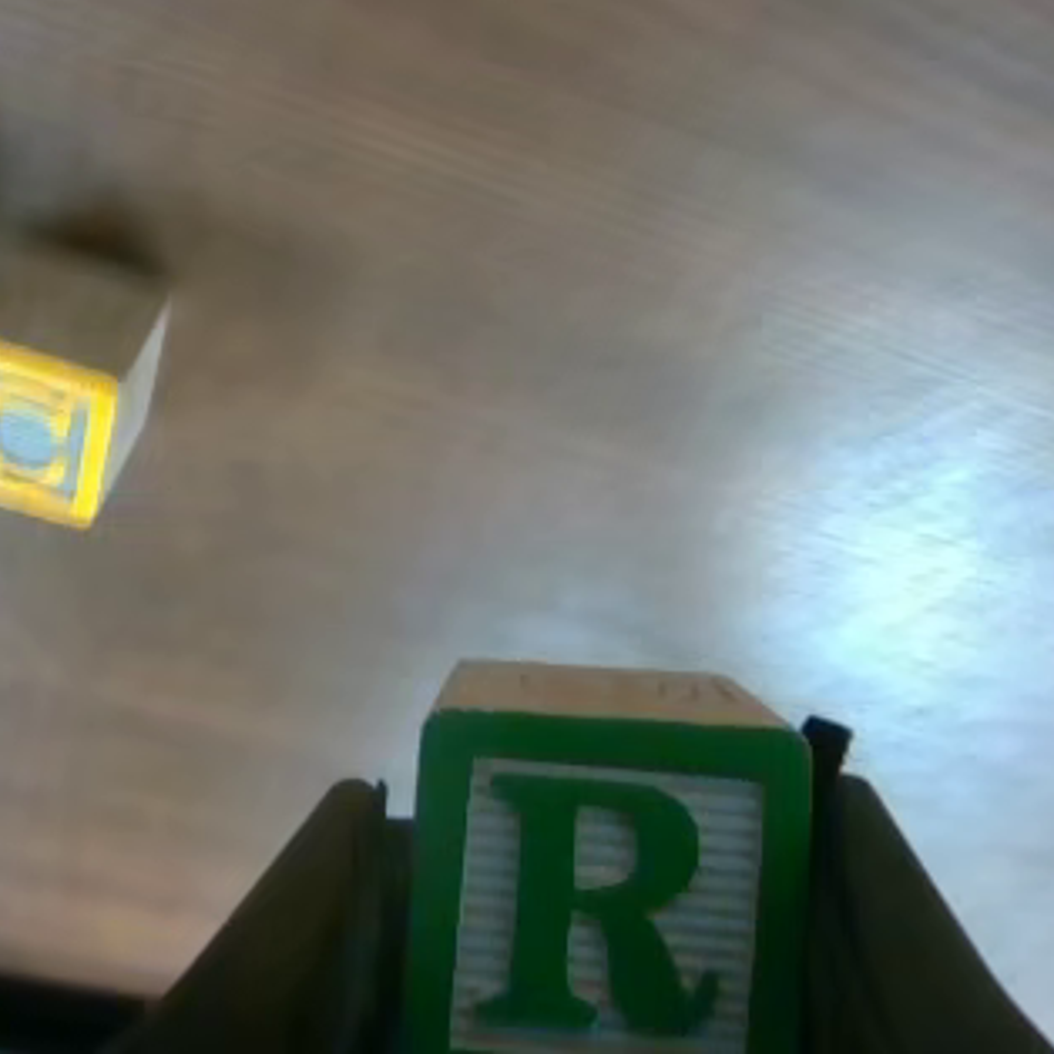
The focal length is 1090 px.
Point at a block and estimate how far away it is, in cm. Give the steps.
Position in the image: (609, 830)
Edges: (417, 854), (802, 877)
Span in pixels = sqrt((802 - 417)^2 + (877 - 854)^2) = 386 px
True span ≈ 2.6 cm
Depth = focal length * true span / span in pixels = 1090 * 2.6 / 386 = 7.3 cm
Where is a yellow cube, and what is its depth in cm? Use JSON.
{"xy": [35, 350], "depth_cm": 16.4}
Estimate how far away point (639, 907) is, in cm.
7.3
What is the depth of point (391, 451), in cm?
20.9
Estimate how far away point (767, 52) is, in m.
0.163
